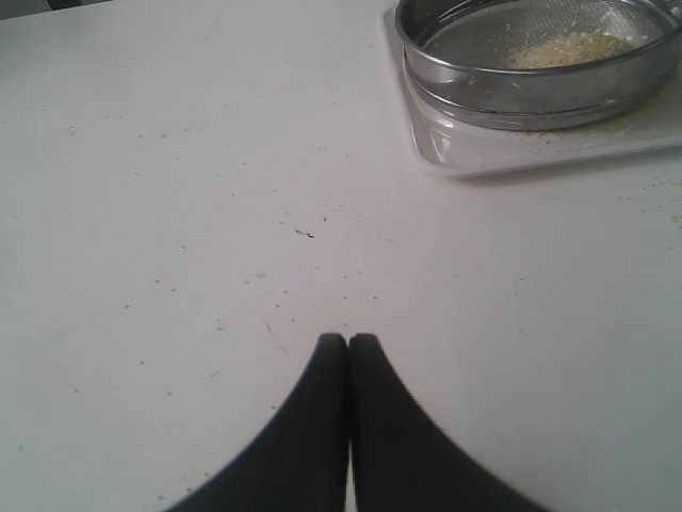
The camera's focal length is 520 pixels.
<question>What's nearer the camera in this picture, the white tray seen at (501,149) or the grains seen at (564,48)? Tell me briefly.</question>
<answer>The white tray is closest.</answer>
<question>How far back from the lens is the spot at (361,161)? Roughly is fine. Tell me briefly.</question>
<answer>Around 367 millimetres.</answer>
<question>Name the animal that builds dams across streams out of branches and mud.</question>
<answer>The beaver builds dams out of branches and mud.</answer>
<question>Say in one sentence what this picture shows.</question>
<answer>A metal sieve holding some pale grains sits on a white tray at the top right of a speckled white surface, with dark gripper fingers at the bottom.</answer>
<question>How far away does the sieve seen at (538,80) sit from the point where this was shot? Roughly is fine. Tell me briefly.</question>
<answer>Around 317 millimetres.</answer>
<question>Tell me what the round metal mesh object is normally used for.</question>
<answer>Sifting or straining food</answer>
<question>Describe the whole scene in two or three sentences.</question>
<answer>A mostly bare white surface, dotted with small dark specks and crumbs, fills most of the view. At the top right, a round metal sieve with a little pile of tan grains rests on a pale tray. The dark pointed fingers of a gripper reach in from the bottom edge.</answer>
